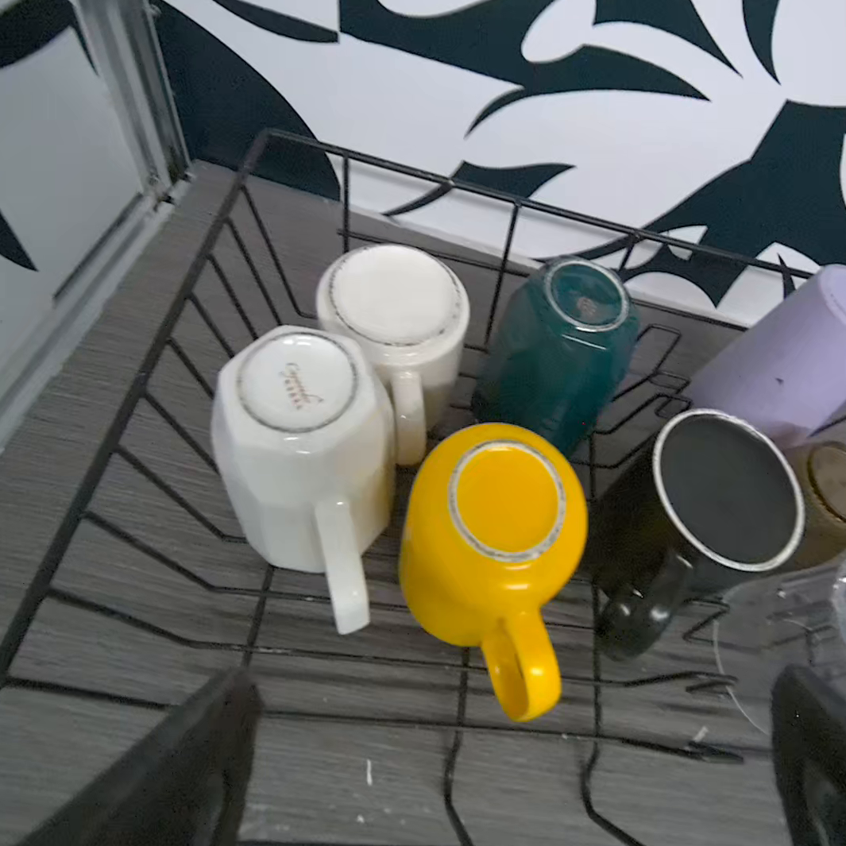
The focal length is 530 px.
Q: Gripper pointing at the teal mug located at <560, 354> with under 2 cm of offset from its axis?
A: nope
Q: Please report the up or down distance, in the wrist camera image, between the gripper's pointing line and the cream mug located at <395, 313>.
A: up by 0.2 cm
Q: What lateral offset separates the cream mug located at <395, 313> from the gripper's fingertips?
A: left by 5.6 cm
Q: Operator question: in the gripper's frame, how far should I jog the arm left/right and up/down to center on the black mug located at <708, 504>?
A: right by 9.4 cm, down by 6.2 cm
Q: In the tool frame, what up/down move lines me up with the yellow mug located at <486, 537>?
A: down by 5.4 cm
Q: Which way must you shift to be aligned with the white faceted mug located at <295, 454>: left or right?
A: left
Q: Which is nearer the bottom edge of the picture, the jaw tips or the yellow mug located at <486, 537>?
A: the jaw tips
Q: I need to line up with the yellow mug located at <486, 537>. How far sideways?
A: left by 0.7 cm
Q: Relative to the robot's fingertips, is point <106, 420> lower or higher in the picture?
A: higher
